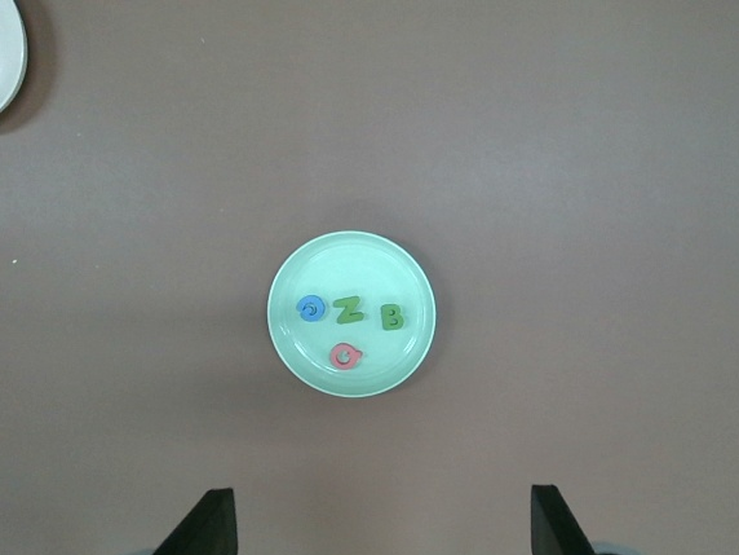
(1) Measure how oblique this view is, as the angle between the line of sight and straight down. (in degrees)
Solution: 8
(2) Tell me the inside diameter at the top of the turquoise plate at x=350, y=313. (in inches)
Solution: 7
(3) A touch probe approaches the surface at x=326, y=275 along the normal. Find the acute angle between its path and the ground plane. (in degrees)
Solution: 88
